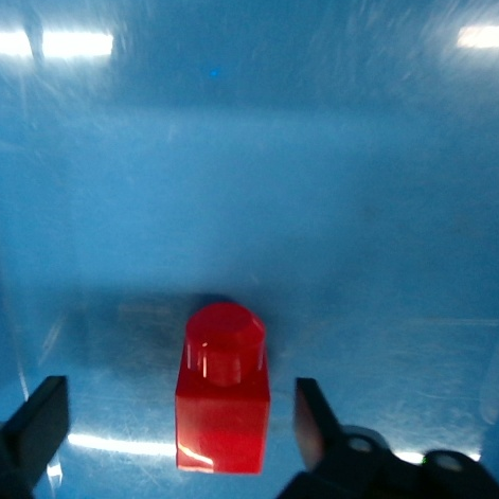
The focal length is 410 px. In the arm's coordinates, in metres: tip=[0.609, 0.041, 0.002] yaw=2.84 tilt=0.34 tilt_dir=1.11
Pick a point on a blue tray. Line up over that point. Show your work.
Blue tray: at (182, 180)
Where the gripper would land: (180, 404)
Error right in the picture ≈ 0.004 m
Error up in the picture ≈ 0.090 m
Picture right, in the arm's axes = (cos(yaw), sin(yaw)) = (cos(2.84), sin(2.84)) = (-0.955, 0.297)
Picture up, in the arm's axes = (-sin(yaw), cos(yaw)) = (-0.297, -0.955)
Move = error right × picture right + error up × picture up = 0.004 × (-0.955, 0.297) + 0.090 × (-0.297, -0.955) = (-0.031, -0.085) m
Target = tip + move = (0.609, 0.041) + (-0.031, -0.085) = (0.578, -0.044) m
Distance to move = √((-0.031)² + (-0.085)²) = 0.090 m
Lined up to begin with (within 0.02 m)? 0.090 ≥ 0.02, so no
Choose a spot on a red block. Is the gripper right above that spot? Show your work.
Red block: at (223, 403)
Where the gripper would land: (180, 404)
Error right in the picture ≈ 0.017 m
Error up in the picture ≈ 0.022 m
Picture right, in the arm's axes = (cos(yaw), sin(yaw)) = (cos(2.84), sin(2.84)) = (-0.955, 0.297)
Picture up, in the arm's axes = (-sin(yaw), cos(yaw)) = (-0.297, -0.955)
Move = error right × picture right + error up × picture up = 0.017 × (-0.955, 0.297) + 0.022 × (-0.297, -0.955) = (-0.023, -0.016) m
Target = tip + move = (0.609, 0.041) + (-0.023, -0.016) = (0.586, 0.025) m
Distance to move = √((-0.023)² + (-0.016)²) = 0.028 m
Lined up (within 0.02 m)? 0.028 ≥ 0.02, so no
